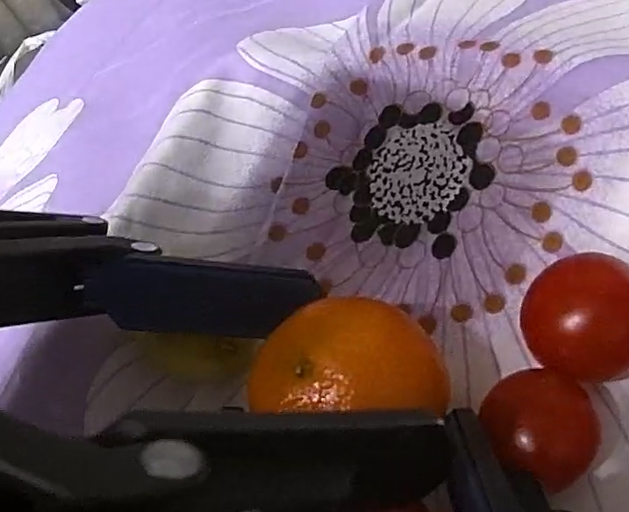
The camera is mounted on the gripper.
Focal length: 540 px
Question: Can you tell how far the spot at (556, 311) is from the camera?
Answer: 4.3 inches

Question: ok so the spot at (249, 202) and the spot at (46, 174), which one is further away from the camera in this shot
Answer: The spot at (46, 174)

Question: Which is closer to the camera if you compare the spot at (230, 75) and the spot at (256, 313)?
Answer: The spot at (256, 313)

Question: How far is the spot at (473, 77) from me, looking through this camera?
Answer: 6.1 inches

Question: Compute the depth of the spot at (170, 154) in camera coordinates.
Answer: 7.6 inches

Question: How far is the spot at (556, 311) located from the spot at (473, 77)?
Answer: 3.2 inches

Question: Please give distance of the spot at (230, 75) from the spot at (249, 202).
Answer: 2.3 inches

